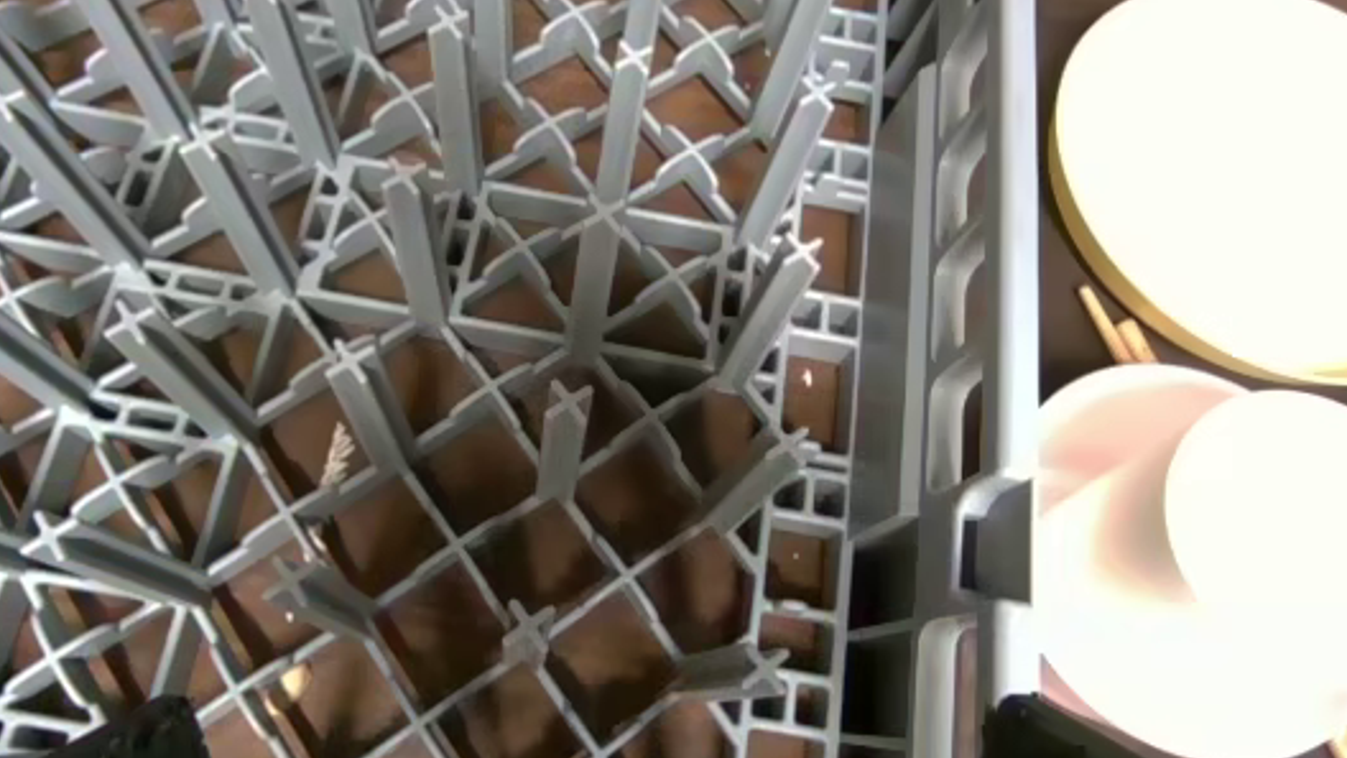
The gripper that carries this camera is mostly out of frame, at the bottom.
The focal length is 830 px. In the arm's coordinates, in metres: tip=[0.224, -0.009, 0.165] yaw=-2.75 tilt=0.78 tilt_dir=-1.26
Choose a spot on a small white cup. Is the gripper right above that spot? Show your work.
Small white cup: pixel (1266, 565)
Going straight down, the gripper lands at: (535, 734)
Error right in the picture ≈ 0.175 m
Error up in the picture ≈ 0.040 m
Picture right, in the arm's axes = (cos(yaw), sin(yaw)) = (cos(-2.75), sin(-2.75)) = (-0.924, -0.382)
Picture up, in the arm's axes = (-sin(yaw), cos(yaw)) = (0.382, -0.924)
Move = error right * picture right + error up * picture up = 0.175 * (-0.924, -0.382) + 0.040 * (0.382, -0.924) = (-0.146, -0.104) m
New position = tip + move = (0.224, -0.009) + (-0.146, -0.104) = (0.078, -0.113) m
Length of the move = sqrt((-0.146)^2 + (-0.104)^2) = 0.179 m
Lined up (within 0.02 m)? 0.179 >= 0.02, so no
